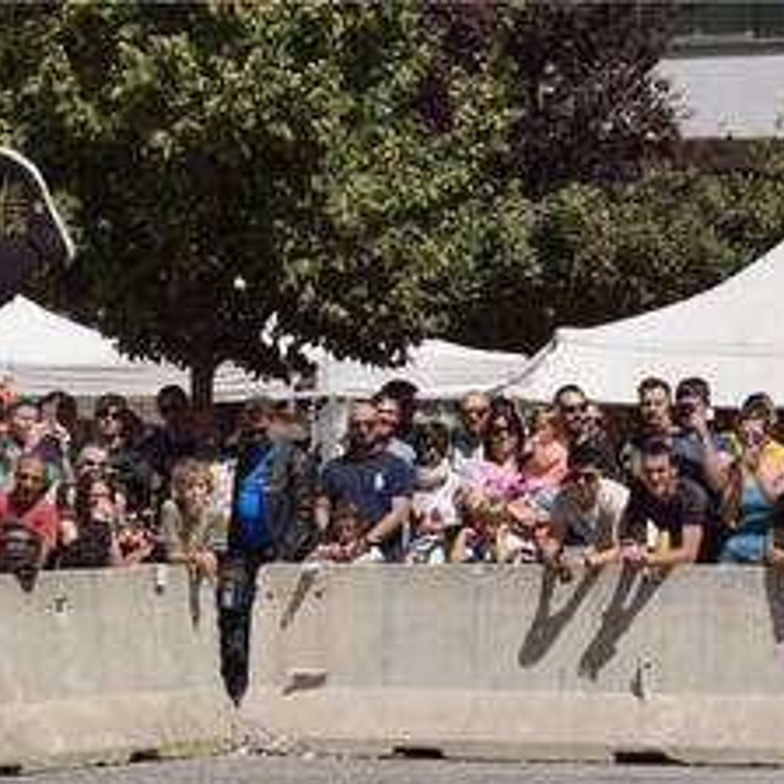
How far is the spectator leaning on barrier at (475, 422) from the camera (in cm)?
2332.8
